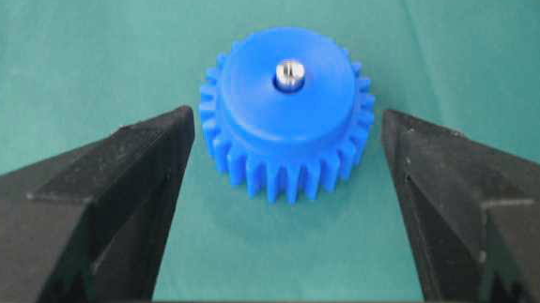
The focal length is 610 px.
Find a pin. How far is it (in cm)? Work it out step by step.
Pixel: (290, 73)
Opposite edges: (289, 60), (289, 92)
Span in pixels = 92 − 60 = 32 px
Actual span ≈ 1.4 cm
Depth = focal length × actual span ÷ span in pixels = 610 × 1.4 ÷ 32 = 26.7 cm
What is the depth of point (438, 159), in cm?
11.8
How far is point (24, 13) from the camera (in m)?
0.328
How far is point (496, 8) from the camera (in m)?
0.341
